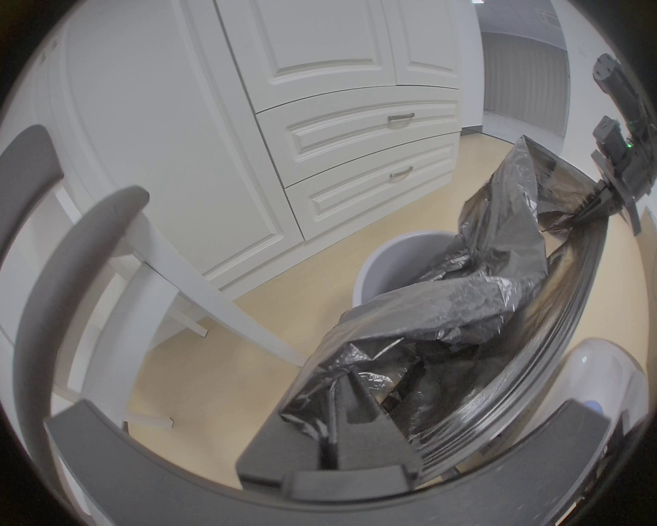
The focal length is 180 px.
### the spot at (309, 203) or the spot at (228, 321) nearer to camera
Closer: the spot at (228, 321)

### Please determine how far apart the spot at (309, 203) and the spot at (197, 162) are. I need it in inches. No need to be exact.
Around 12 in, point to point.

### Distance of the spot at (395, 271) from the lens in inches? No need to be exact.
The spot at (395, 271) sits about 11 in away.

### How far does the spot at (243, 389) lie from the point of view of this shot in inches? No need to be exact.
Maybe 15 in.

